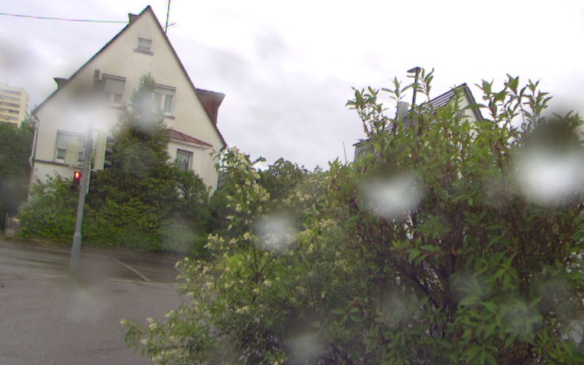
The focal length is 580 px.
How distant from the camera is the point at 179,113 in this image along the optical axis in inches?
1129

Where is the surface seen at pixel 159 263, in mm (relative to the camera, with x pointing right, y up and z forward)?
(-5269, -3133, 23482)

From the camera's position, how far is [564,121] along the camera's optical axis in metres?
2.13

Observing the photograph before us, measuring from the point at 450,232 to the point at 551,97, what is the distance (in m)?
0.63

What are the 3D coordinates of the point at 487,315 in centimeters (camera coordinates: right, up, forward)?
(67, -44, 194)

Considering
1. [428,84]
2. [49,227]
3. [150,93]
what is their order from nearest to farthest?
[428,84] → [49,227] → [150,93]

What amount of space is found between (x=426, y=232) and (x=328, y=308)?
81cm

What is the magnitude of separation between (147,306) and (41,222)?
666 inches

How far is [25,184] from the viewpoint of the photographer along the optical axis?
30710mm

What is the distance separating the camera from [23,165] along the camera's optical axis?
105ft

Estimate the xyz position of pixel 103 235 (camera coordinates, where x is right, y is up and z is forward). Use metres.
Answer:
(-7.71, -2.16, 24.39)

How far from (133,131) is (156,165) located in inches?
64.1

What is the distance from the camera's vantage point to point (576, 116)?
243 centimetres

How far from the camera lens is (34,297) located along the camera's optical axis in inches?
340

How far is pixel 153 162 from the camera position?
2546cm

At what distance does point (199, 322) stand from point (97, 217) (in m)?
17.9

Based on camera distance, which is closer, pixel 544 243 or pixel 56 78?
pixel 544 243

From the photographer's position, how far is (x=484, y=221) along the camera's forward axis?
212 cm

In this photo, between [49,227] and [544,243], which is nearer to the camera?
[544,243]

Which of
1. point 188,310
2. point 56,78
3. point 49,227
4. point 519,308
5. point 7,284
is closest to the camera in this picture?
point 519,308

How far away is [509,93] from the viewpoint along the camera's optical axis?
7.02 ft

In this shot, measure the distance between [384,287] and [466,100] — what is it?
0.84 meters

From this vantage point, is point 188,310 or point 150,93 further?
point 150,93
